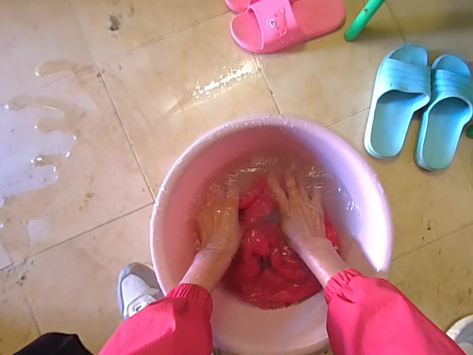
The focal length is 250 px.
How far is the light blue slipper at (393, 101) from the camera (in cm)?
49.0
